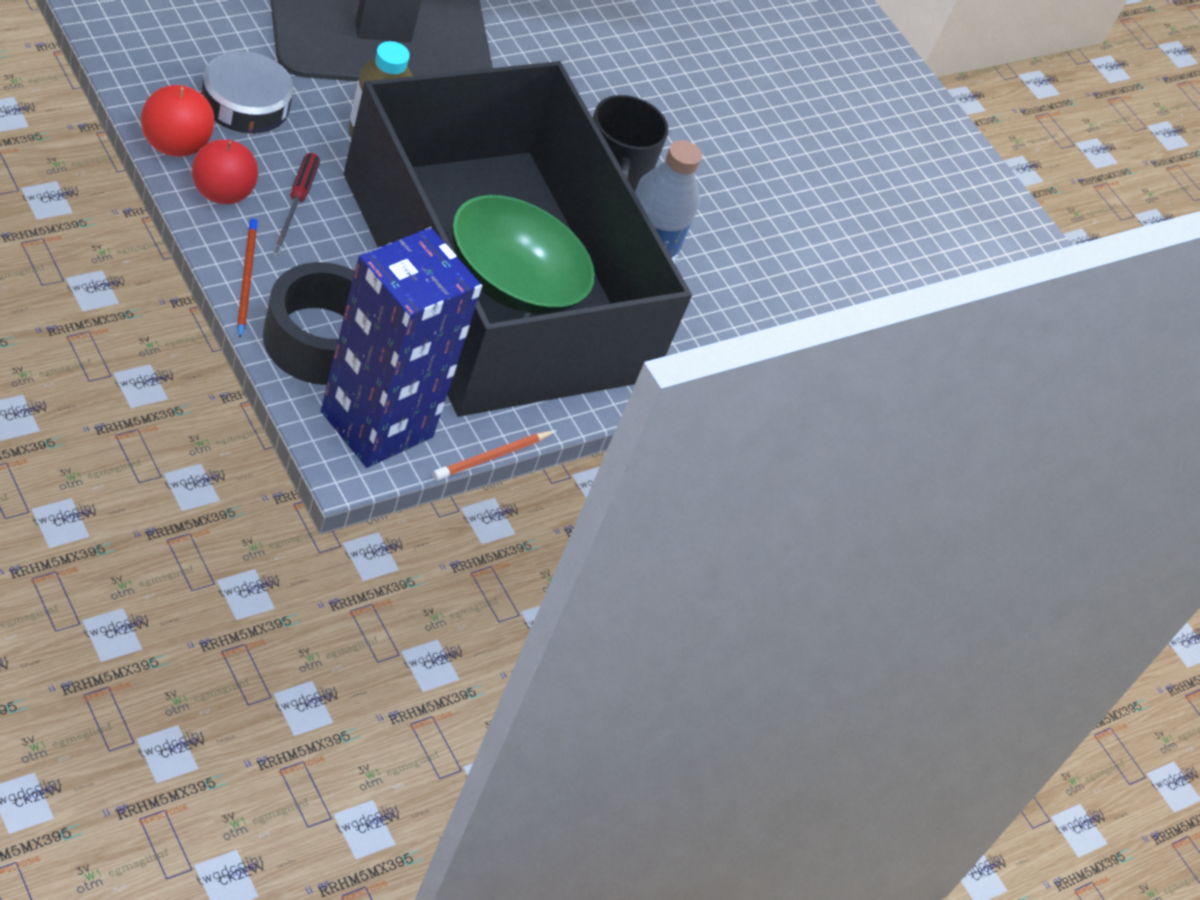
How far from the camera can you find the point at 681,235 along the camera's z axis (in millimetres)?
1883

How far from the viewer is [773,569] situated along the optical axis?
4.863 ft

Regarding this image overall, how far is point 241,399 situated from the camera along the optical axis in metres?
2.88

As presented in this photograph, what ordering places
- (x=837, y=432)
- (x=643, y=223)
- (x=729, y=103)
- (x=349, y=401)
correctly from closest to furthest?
(x=837, y=432)
(x=349, y=401)
(x=643, y=223)
(x=729, y=103)

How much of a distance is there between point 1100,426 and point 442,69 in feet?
2.67

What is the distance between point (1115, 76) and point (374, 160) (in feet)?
7.79

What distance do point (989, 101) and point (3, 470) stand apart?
1.94 m

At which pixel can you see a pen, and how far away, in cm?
(247, 276), 183.6 cm

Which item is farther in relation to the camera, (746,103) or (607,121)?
(746,103)

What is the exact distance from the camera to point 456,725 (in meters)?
2.65

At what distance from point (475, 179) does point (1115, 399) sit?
0.71 metres

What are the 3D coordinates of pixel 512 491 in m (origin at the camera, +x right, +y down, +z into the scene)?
(-0.124, 0.059, 2.908)

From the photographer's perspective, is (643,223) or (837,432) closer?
(837,432)

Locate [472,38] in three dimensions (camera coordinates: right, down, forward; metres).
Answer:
(-0.131, -0.422, 2.108)

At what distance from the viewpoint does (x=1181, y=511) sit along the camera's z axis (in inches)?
73.22

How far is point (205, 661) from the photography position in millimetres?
2612

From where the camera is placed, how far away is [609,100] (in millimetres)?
1981

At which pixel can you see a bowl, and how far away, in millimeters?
(521, 255), 1933 millimeters

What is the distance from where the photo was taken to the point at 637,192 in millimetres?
1867
